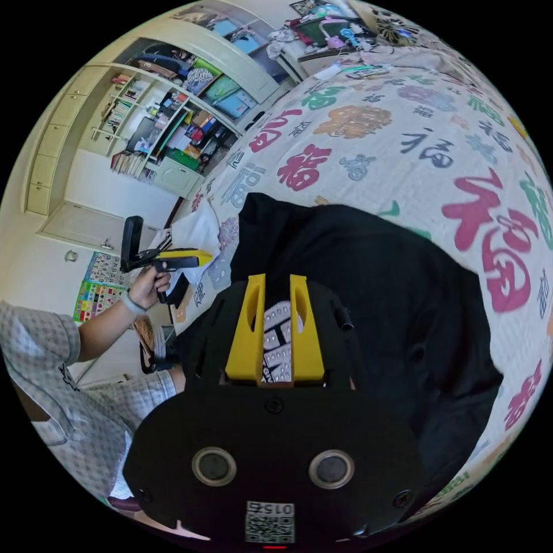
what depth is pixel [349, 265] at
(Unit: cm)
Roughly 20.0 centimeters.
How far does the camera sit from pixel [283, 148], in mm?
Roughly 364 millimeters.
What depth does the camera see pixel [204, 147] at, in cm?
Roughly 178.0 centimeters.
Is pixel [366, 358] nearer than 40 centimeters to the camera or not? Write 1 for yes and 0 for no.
1
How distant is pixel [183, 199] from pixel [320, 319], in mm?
Roughly 3240 millimeters.
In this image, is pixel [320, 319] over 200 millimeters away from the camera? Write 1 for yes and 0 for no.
0
